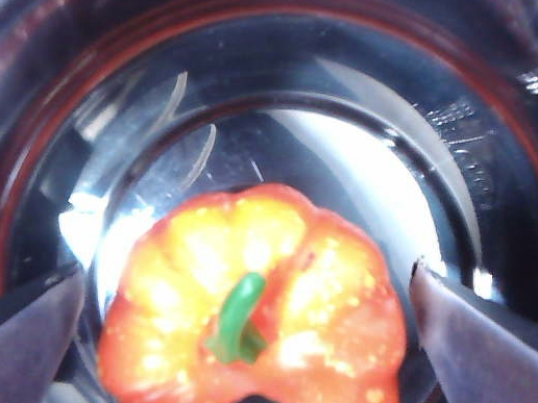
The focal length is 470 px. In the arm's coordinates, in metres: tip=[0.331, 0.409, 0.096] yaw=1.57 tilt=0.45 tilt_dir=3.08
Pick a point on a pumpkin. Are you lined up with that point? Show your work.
Pumpkin: at (261, 321)
Going straight down, the gripper lands at: (247, 274)
Error right in the picture ≈ 0.002 m
Error up in the picture ≈ -0.006 m
Picture right, in the arm's axes = (cos(yaw), sin(yaw)) = (cos(1.57), sin(1.57)) = (0.001, 1.000)
Picture up, in the arm's axes = (-sin(yaw), cos(yaw)) = (-1.000, 0.001)
Move = error right × picture right + error up × picture up = 0.002 × (0.001, 1.000) + (-0.006) × (-1.000, 0.001) = (0.006, 0.002) m
New position = tip + move = (0.331, 0.409) + (0.006, 0.002) = (0.337, 0.411) m
Length of the move = √(0.006² + 0.002²) = 0.006 m
Lined up (within 0.02 m)? 0.006 < 0.02, so yes
